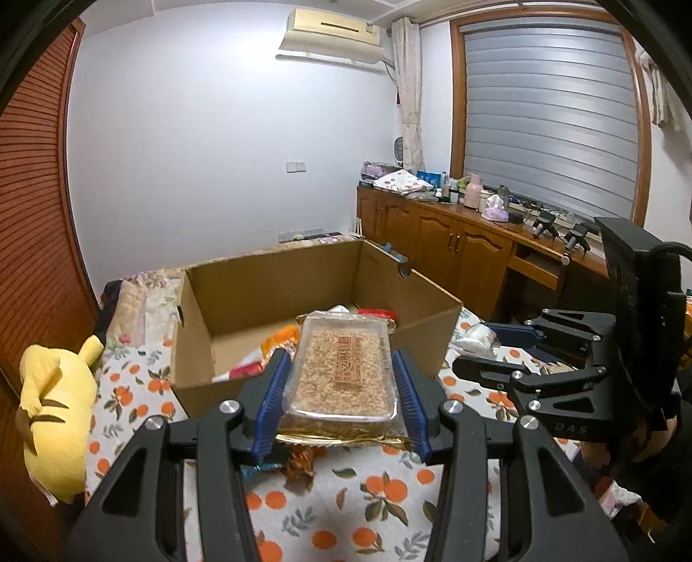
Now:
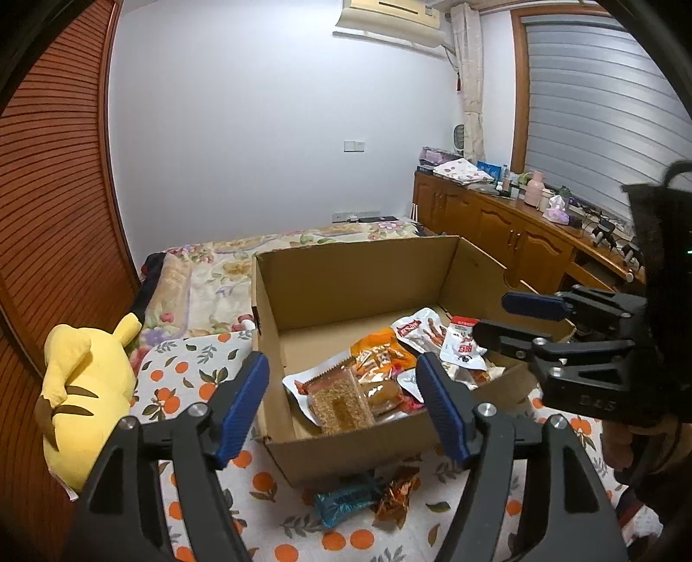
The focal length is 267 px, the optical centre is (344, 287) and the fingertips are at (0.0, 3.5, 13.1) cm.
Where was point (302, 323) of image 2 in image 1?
[232, 327]
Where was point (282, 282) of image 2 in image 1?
[209, 291]
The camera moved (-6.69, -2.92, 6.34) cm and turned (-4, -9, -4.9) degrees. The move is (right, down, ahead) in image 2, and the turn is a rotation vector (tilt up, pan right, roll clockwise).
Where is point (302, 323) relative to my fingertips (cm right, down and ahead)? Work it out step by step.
Match in image 1: (232, 327)
Lens distortion: too large to triangulate
Depth by eye ≈ 37.8 cm
Right of the camera = (x − centre x) × depth ÷ focal length = (302 − 344) × 37.8 ÷ 267 = -5.9 cm
Down from the camera = (y − centre y) × depth ÷ focal length = (323 − 287) × 37.8 ÷ 267 = 5.1 cm
Offset = (right, down, depth) − fingertips = (-5.9, 5.1, 37.8) − (0.0, 3.5, 13.1) = (-5.9, 1.6, 24.7) cm
Between the fingers? no
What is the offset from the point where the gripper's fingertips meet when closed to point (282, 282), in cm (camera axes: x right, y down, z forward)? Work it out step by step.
Match in image 1: (209, 291)
Lens distortion: too large to triangulate
Depth by eye ≈ 33.8 cm
Right of the camera ≈ -8.0 cm
Down from the camera ≈ -0.7 cm
Offset = (right, down, depth) − fingertips = (-8.0, -0.7, 33.8) − (0.0, 3.5, 13.1) = (-8.0, -4.2, 20.7) cm
Between the fingers? no
